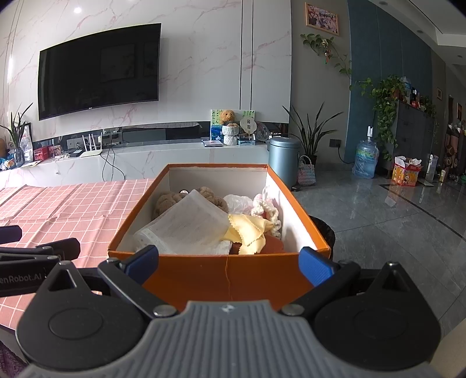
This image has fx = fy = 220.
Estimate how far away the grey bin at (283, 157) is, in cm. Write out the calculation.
True size ≈ 23.2 cm
Edge pixels: (268, 161), (298, 164)
Apparent size = √((298 − 268)² + (164 − 161)²) = 30 px
Depth = focal length × true size ÷ apparent size = 220 × 23.2 ÷ 30 = 170.1 cm
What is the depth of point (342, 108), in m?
2.005
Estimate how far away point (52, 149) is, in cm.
155.7
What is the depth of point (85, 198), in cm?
54.0
